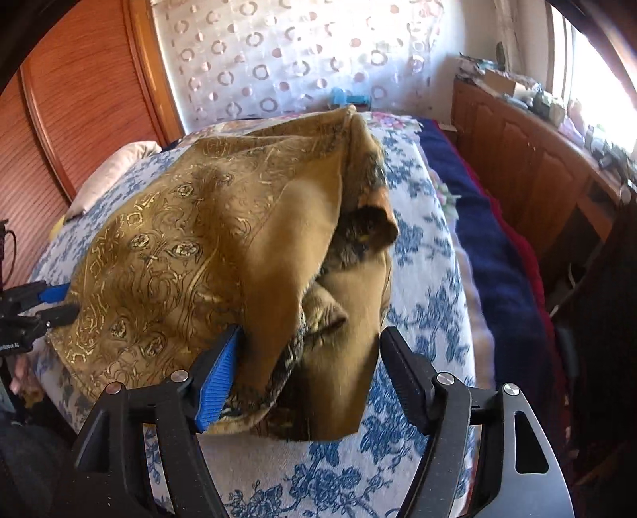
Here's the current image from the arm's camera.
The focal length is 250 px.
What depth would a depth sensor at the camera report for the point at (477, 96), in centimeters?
About 110.6 centimetres.

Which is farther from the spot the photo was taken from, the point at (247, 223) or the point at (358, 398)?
The point at (247, 223).

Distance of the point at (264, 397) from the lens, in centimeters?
About 9.3 centimetres.

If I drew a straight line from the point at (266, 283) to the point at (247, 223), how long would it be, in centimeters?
About 4.8 centimetres.

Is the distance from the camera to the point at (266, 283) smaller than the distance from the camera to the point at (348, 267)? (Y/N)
Y.

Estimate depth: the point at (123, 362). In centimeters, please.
About 10.8 centimetres.

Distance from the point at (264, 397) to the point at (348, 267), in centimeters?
About 7.7 centimetres.

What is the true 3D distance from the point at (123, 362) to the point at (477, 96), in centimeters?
About 201.7 centimetres.

